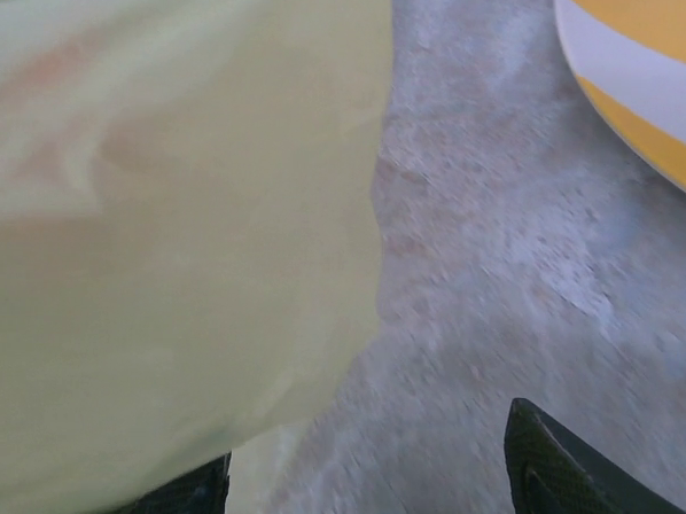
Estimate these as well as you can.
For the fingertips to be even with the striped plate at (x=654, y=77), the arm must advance 3.0 in.
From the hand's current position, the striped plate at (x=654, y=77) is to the right.
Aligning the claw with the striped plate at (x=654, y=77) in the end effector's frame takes 3.4 in to the right and 2.5 in up.
